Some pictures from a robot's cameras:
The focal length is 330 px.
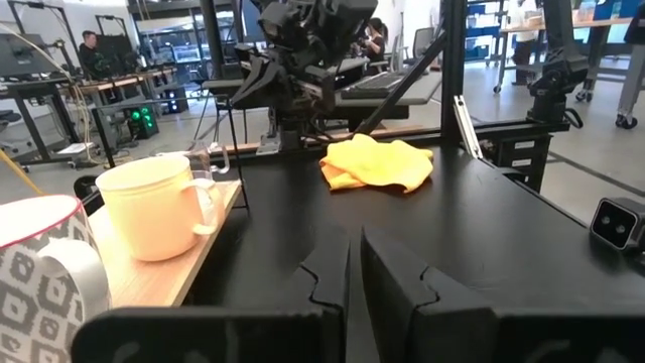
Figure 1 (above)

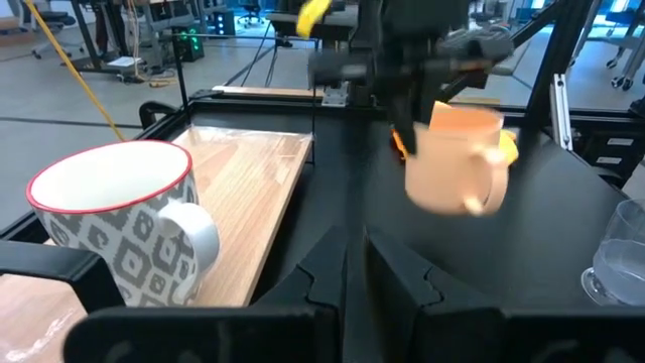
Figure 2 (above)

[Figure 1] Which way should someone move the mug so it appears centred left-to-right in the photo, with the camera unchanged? Right.
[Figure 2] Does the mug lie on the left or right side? Right.
